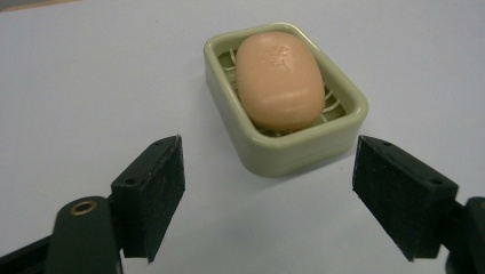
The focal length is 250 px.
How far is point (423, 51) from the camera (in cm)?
23.6
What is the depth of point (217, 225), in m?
0.142
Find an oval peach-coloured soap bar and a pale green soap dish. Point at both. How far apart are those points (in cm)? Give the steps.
Oval peach-coloured soap bar: at (278, 77), depth ≈ 15.4 cm
Pale green soap dish: at (275, 153), depth ≈ 14.2 cm
Gap across the image ≈ 4.7 cm
Depth gap = 15.4 - 14.2 = 1.2 cm
Total distance = √(gap across the image² + depth gap²) = √(4.7² + 1.2²) = 4.9 cm
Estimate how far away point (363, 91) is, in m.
0.206
